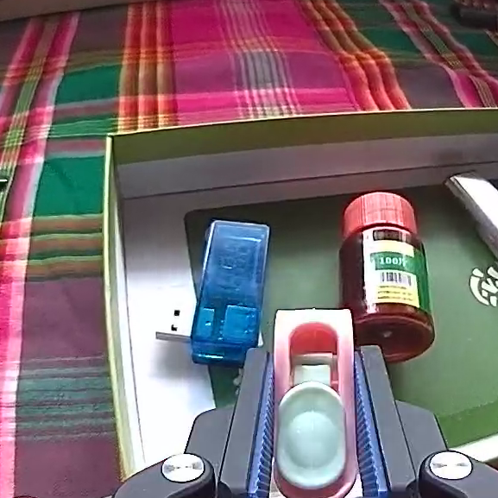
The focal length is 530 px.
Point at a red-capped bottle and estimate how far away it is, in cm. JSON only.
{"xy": [385, 275], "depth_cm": 16.9}
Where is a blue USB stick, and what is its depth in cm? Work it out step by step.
Pixel: (230, 293)
Endpoints: (197, 291), (262, 298)
Size in the image = √((262 - 197)² + (298 - 291)²) = 65 px
True size ≈ 2.2 cm
Distance = focal length · true size / size in the image = 530 · 2.2 / 65 = 17.9 cm
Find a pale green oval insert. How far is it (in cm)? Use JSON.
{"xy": [312, 418], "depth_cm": 10.3}
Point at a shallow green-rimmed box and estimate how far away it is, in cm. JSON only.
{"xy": [137, 297], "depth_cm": 18.8}
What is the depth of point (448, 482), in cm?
7.2
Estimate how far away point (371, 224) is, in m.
0.186
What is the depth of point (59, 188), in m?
0.221
